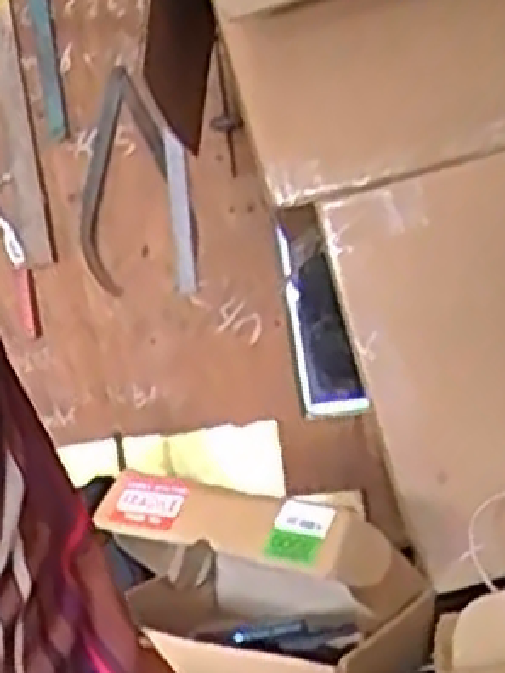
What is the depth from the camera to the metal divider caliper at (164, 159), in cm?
192.6
